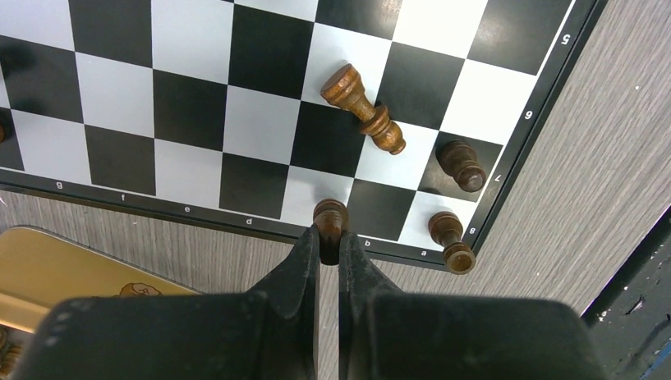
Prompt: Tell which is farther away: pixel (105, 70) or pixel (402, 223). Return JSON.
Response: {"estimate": "pixel (402, 223)"}

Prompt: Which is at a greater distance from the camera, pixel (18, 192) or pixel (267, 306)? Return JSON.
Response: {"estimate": "pixel (18, 192)"}

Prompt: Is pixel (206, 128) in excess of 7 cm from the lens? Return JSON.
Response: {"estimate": true}

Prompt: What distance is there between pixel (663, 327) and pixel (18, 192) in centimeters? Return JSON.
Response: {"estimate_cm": 40.1}

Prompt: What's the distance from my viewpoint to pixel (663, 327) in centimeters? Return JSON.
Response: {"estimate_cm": 24.0}

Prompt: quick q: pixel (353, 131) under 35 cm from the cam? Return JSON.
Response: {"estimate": true}

